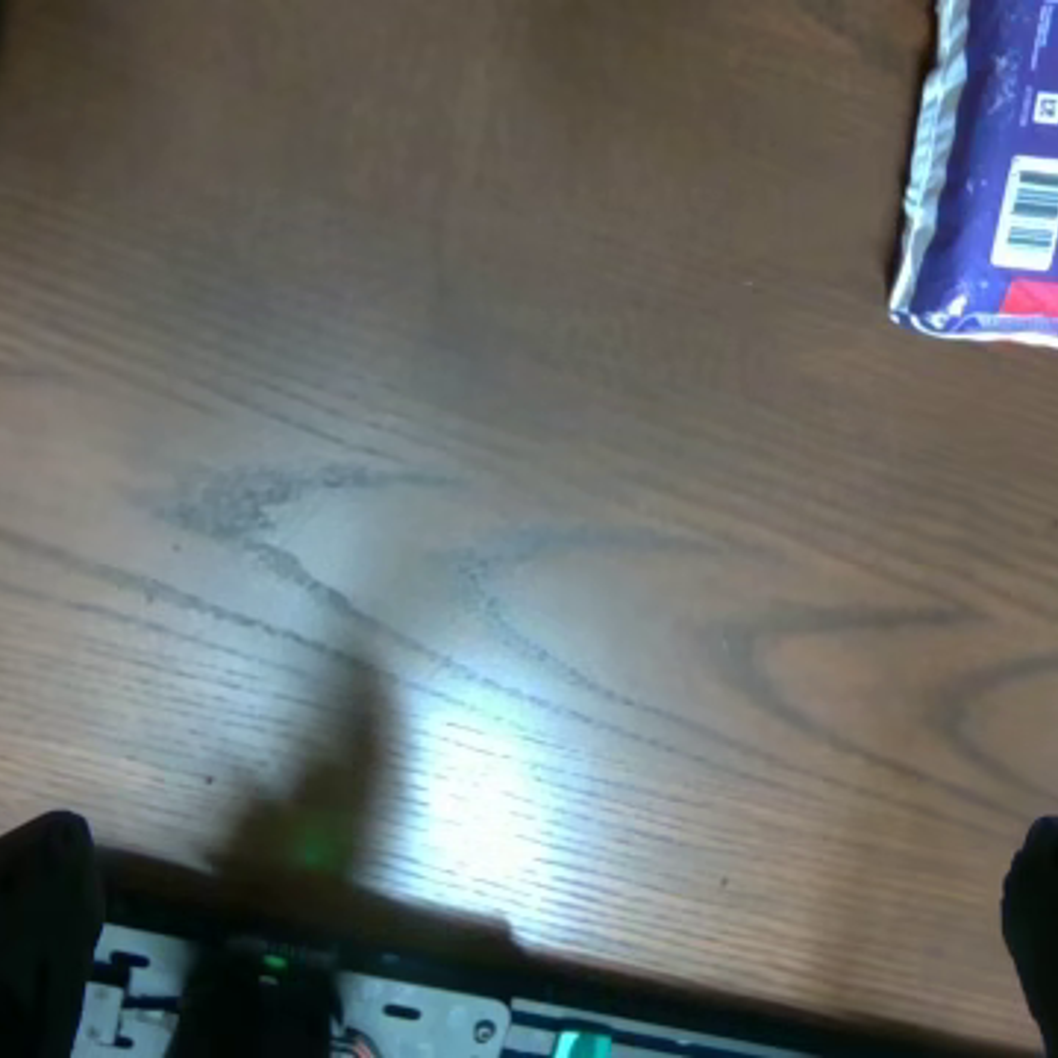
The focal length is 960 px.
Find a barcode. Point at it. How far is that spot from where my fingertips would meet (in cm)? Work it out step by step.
Where the fingertips would meet: at (536, 869), depth ≈ 9.5 cm
Barcode: at (1041, 174), depth ≈ 29.1 cm
Ahead = object depth − fingertip depth = 29.1 − 9.5 = 19.6 cm
Right of the fingertips ≈ 15.3 cm
Down from the fingertips ≈ -14.4 cm
Total distance = √(ahead² + right² + down²) = √(19.6² + 15.3² + (-14.4)²) = 28.7 cm
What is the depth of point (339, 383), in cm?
34.9
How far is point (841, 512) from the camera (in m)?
0.376
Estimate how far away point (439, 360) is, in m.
0.349
